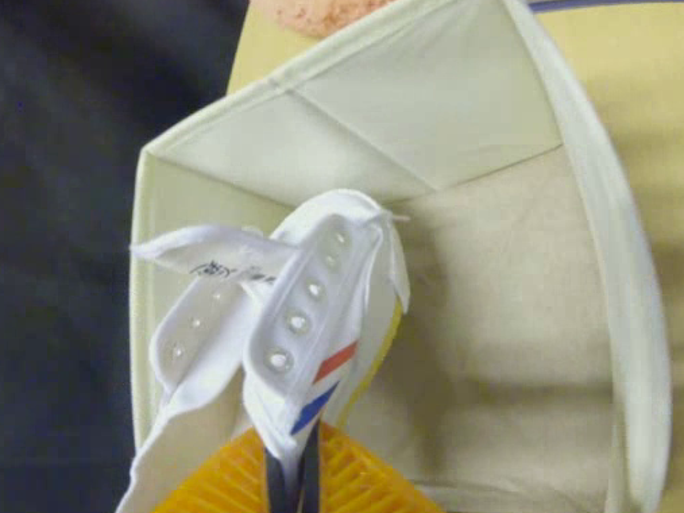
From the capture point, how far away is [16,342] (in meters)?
0.444

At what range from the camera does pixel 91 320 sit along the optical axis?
1.747 feet

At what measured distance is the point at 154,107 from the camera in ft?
1.938

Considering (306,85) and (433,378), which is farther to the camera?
(433,378)

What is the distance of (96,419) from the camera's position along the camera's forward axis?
53.3cm

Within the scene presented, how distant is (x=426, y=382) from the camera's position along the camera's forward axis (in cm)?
34.8

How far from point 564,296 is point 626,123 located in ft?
0.502

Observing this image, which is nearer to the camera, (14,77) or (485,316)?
(485,316)

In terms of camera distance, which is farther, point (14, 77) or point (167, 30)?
point (167, 30)

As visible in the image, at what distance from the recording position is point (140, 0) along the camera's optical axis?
21.07 inches

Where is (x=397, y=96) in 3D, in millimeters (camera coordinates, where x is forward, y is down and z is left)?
(225, -99, -32)

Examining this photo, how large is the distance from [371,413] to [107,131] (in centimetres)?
53.0

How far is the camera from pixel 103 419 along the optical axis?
0.542 m

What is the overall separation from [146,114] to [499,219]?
0.530 metres

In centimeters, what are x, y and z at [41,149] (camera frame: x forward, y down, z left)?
(45.8, -16.1, 38.2)

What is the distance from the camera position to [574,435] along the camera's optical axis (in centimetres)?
26.6

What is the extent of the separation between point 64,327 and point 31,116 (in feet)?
1.070

